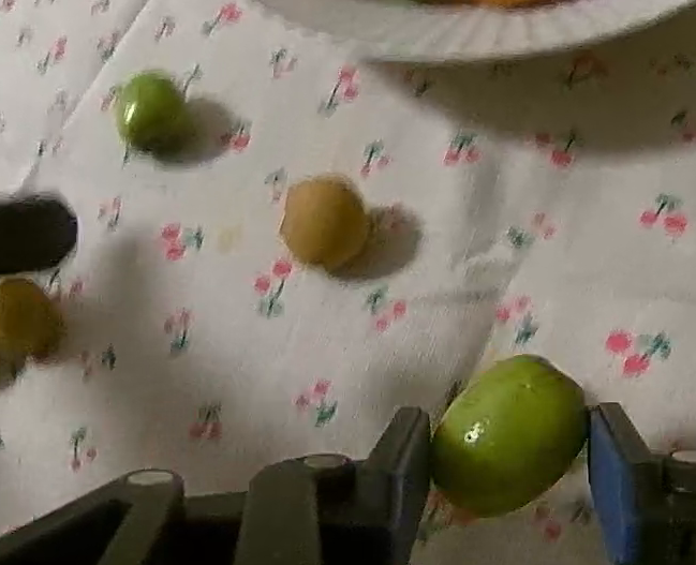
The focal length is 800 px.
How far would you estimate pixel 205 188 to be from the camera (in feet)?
0.894

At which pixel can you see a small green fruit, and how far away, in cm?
(152, 112), 27.0 cm

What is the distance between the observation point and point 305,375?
8.91 inches

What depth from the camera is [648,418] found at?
0.192 meters

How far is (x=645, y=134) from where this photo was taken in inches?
9.26

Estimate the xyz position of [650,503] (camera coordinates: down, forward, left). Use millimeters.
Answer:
(29, 93, -37)

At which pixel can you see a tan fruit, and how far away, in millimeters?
(324,224), 226 millimeters

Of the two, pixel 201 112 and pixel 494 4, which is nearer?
pixel 494 4

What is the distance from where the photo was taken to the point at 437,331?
0.728ft

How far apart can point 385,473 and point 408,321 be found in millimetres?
119

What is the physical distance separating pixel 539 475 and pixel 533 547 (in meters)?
0.065

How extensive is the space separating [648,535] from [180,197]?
215mm

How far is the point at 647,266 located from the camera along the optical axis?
0.213 meters

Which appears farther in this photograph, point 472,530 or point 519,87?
point 519,87

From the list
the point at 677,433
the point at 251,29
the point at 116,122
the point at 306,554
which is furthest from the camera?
the point at 251,29

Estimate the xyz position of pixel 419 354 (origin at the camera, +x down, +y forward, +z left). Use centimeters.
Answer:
(2.0, 22.0, -2.0)

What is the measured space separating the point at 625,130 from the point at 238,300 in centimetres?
13.3

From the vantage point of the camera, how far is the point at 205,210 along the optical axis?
26.7 cm

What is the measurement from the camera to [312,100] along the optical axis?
0.917 ft
